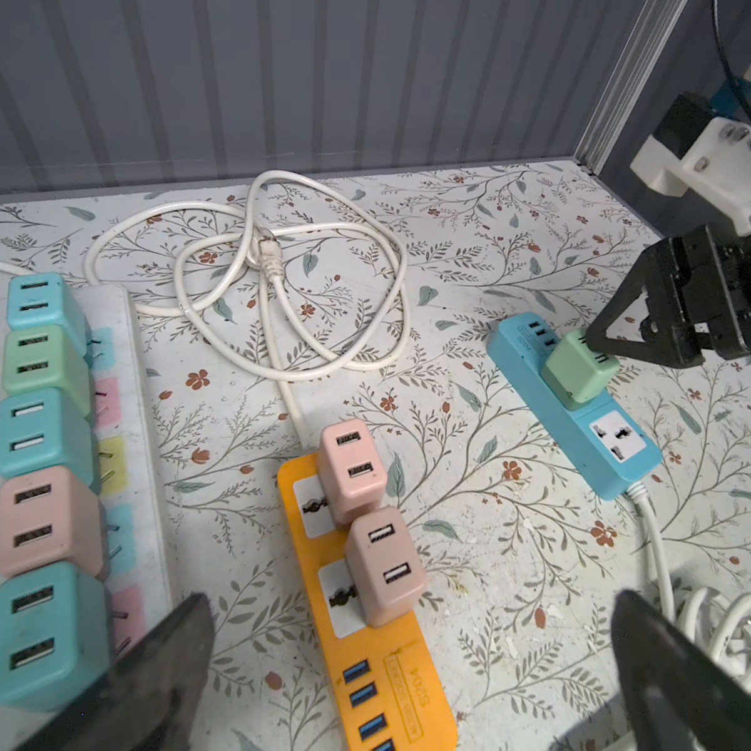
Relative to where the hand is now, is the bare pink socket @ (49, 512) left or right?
Looks like left.
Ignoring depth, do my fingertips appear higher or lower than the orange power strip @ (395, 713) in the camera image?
The fingertips are higher in the camera image.
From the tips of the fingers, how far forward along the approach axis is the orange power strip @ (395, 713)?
Roughly 4.6 centimetres.
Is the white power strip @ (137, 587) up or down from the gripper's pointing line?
Move down.
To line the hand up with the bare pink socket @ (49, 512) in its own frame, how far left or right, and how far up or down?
You'd move 15.1 centimetres left and 4.0 centimetres down.
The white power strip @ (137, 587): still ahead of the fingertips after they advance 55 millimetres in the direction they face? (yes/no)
Yes.
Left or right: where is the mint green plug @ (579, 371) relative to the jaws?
I'd say right.
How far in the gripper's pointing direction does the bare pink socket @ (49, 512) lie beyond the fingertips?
Approximately 7.1 centimetres.
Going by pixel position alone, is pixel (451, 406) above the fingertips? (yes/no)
Yes.
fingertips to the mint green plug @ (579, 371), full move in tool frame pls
Go 12.4 centimetres right, 4.9 centimetres down and 21.2 centimetres forward.
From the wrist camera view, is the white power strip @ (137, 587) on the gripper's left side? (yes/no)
Yes.
